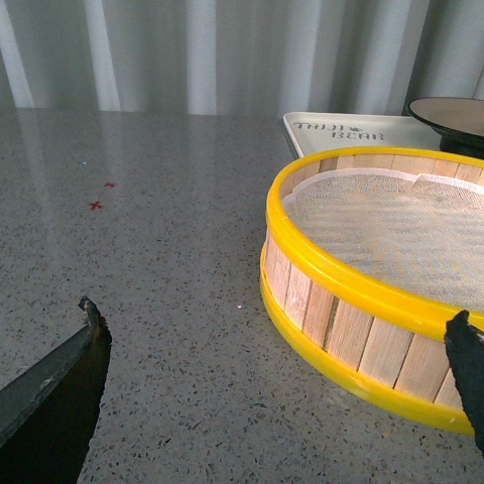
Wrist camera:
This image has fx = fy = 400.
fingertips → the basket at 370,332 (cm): 10
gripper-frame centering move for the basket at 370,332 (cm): 5 to the right; 6 down
